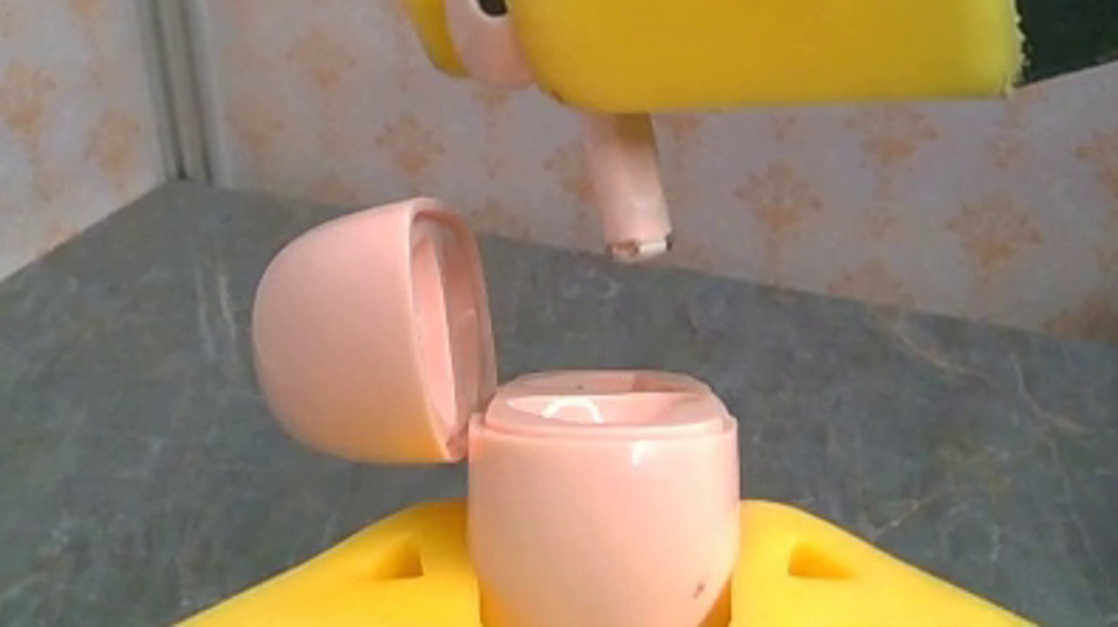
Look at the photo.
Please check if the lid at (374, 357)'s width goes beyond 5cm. Nope.
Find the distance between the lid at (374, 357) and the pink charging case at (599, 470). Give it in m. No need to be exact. 0.02m.
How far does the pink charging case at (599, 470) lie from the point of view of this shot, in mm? 73mm.
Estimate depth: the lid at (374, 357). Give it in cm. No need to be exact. 8cm.
